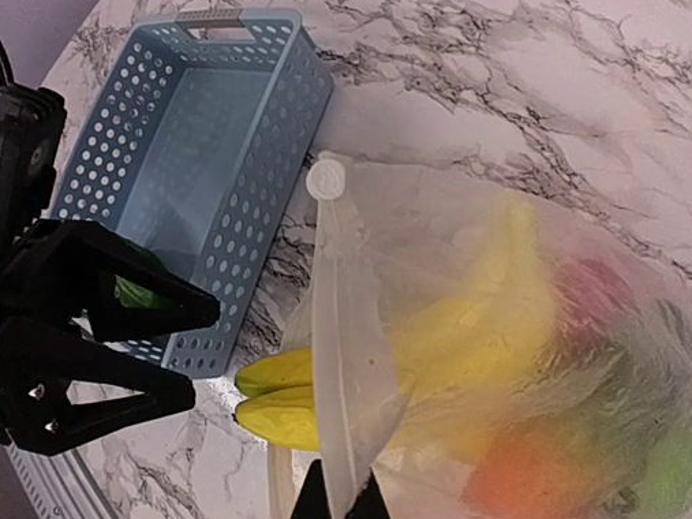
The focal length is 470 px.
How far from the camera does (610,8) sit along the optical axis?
302mm

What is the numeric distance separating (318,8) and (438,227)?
0.26 metres

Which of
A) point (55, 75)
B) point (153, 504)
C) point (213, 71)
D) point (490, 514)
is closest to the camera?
point (490, 514)

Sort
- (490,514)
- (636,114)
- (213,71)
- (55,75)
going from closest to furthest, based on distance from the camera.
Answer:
(490,514) < (636,114) < (213,71) < (55,75)

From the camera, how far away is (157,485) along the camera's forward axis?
0.37 m

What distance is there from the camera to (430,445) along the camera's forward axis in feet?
0.85

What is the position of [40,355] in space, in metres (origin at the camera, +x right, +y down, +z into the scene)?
(-0.108, 0.036, 0.141)

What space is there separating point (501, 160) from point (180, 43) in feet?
1.03

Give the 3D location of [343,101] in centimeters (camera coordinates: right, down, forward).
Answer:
(-0.2, -13.1, 37.8)

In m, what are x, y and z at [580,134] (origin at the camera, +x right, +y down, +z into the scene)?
(0.168, -0.087, 0.298)

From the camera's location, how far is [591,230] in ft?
0.93

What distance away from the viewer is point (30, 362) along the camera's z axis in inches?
5.47

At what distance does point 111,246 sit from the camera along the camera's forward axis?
8.06 inches

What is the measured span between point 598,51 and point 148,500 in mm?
541

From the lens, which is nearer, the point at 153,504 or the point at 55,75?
the point at 153,504

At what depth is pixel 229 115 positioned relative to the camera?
1.373 ft

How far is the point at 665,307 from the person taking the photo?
0.25 meters

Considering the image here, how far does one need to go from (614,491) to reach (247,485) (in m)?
0.27

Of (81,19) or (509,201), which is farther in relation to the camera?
(81,19)

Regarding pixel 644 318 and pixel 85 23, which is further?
pixel 85 23

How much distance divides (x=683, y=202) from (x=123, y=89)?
1.594 feet

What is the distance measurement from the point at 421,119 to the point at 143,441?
14.58 inches

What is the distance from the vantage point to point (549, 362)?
0.26 metres
